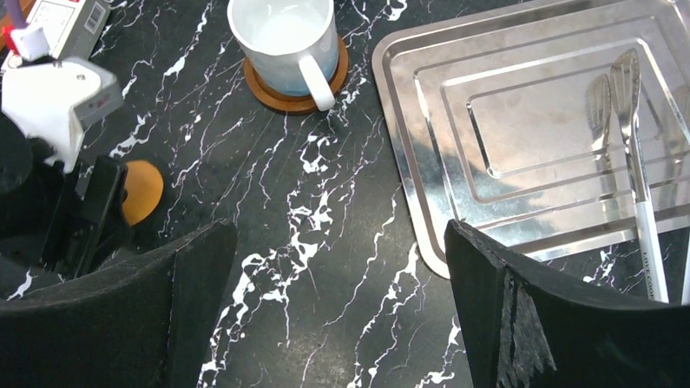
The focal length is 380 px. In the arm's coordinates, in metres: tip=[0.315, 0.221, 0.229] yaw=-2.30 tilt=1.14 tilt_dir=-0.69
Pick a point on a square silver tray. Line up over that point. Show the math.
Square silver tray: pixel (485, 75)
Spot straight below the gripper: (364, 261)
Error right in the image ≈ 0.127 m
Error up in the image ≈ 0.188 m
Image right, in the arm's axes = (cos(yaw), sin(yaw)) = (cos(-2.30), sin(-2.30)) = (-0.666, -0.746)
Image up, in the arm's axes = (-sin(yaw), cos(yaw)) = (0.746, -0.666)
Move = error right × image right + error up × image up = 0.127 × (-0.666, -0.746) + 0.188 × (0.746, -0.666) = (0.056, -0.220) m
Target = tip + move = (0.315, 0.221) + (0.056, -0.220) = (0.371, 0.001) m
Distance to move = √(0.056² + (-0.220)²) = 0.227 m
Lined up to begin with (within 0.02 m)? 0.227 ≥ 0.02, so no
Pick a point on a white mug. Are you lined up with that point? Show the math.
White mug: pixel (281, 2)
Spot straight below the gripper: (364, 261)
Error right in the image ≈ -0.064 m
Error up in the image ≈ 0.211 m
Image right, in the arm's axes = (cos(yaw), sin(yaw)) = (cos(-2.30), sin(-2.30)) = (-0.666, -0.746)
Image up, in the arm's axes = (-sin(yaw), cos(yaw)) = (0.746, -0.666)
Move = error right × image right + error up × image up = -0.064 × (-0.666, -0.746) + 0.211 × (0.746, -0.666) = (0.200, -0.093) m
Target = tip + move = (0.315, 0.221) + (0.200, -0.093) = (0.515, 0.128) m
Distance to move = √(0.200² + (-0.093)²) = 0.221 m
Lined up (within 0.02 m)? 0.221 ≥ 0.02, so no
